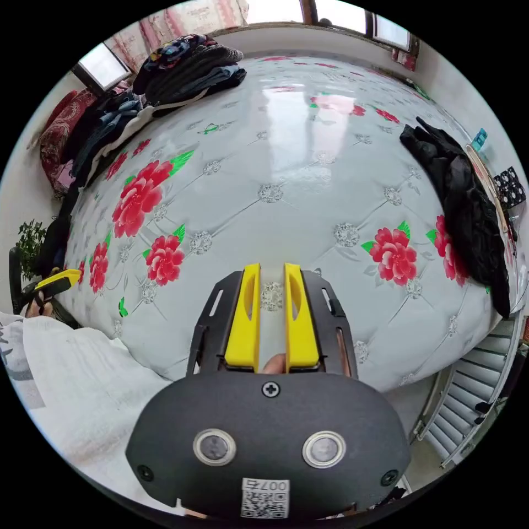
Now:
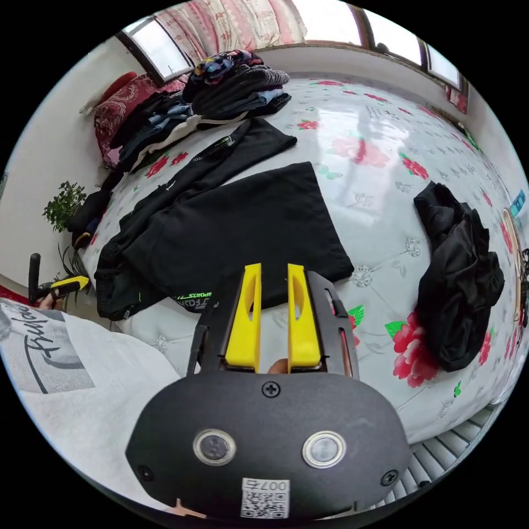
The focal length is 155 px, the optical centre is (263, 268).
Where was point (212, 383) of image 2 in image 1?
on the gripper
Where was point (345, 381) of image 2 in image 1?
on the gripper
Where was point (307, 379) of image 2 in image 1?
on the gripper
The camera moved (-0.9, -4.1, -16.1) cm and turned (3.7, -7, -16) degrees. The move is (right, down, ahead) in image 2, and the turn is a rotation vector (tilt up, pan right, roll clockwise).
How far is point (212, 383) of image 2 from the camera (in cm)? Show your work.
Match in image 1: it moves with the camera, so can't triangulate
Depth ~ 4.6 cm
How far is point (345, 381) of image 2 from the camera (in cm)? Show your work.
Match in image 1: it moves with the camera, so can't triangulate
Depth ~ 4.4 cm
